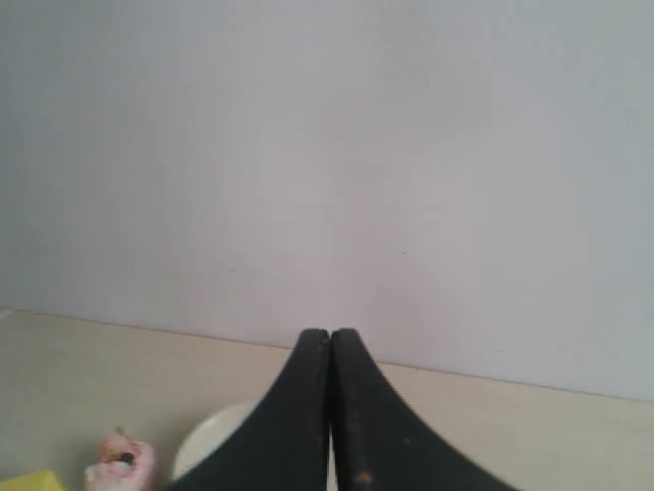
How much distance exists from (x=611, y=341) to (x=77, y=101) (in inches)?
23.51

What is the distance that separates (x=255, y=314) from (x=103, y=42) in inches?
13.59

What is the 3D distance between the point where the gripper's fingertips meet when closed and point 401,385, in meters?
0.530

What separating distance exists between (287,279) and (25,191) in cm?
35.2

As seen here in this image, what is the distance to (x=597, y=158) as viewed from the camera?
40.7 cm

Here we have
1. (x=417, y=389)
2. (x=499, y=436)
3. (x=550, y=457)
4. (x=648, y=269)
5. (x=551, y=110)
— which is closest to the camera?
(x=551, y=110)

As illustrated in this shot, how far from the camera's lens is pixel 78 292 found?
0.711 metres

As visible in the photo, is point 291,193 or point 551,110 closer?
point 551,110

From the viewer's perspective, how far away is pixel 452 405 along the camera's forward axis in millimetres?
575

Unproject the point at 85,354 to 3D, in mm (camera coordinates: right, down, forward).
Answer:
(-320, 171, 677)

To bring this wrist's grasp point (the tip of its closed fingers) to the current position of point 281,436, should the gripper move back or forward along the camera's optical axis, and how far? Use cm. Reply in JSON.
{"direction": "back", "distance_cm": 4.7}

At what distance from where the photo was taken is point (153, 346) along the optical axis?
0.669 meters

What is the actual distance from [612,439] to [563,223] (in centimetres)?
22.9

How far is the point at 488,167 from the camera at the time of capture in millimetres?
443

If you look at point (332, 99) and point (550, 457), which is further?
point (550, 457)

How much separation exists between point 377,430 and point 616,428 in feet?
1.788

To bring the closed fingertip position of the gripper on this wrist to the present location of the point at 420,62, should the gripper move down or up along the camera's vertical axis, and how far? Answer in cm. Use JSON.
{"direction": "up", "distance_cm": 16.7}

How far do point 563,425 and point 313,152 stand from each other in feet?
1.243

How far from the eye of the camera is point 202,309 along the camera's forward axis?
2.140ft

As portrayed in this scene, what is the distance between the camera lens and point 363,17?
1.342 feet

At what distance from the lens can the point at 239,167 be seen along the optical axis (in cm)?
52.2

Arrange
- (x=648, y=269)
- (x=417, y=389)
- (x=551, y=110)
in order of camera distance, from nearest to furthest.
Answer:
(x=551, y=110)
(x=648, y=269)
(x=417, y=389)

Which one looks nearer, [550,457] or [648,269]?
[648,269]

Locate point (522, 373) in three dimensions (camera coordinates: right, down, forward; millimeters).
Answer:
(215, 161, 553)

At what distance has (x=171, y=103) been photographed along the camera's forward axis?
0.507 metres

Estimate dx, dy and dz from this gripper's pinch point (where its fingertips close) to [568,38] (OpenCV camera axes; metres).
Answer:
(0.176, -0.170, 0.251)

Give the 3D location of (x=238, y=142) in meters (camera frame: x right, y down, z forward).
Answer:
(-0.087, -0.083, 0.507)
